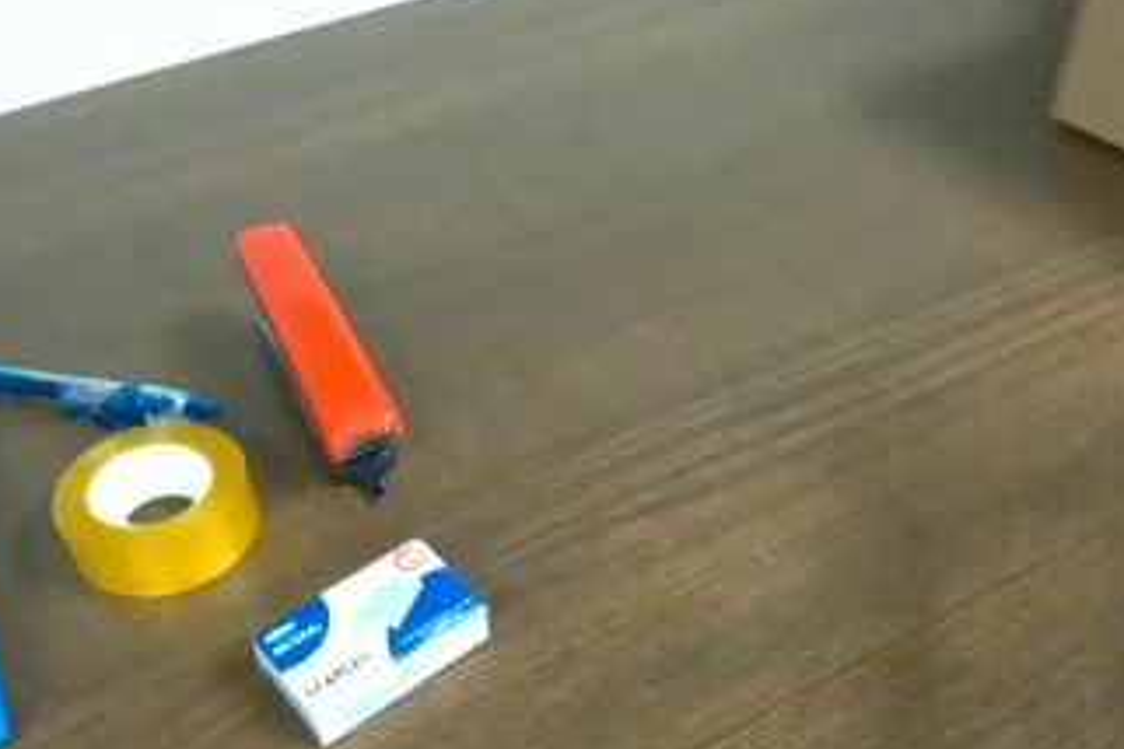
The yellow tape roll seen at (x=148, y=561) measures 2 in across.
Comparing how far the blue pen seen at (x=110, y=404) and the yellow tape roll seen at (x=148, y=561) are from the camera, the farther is the blue pen.
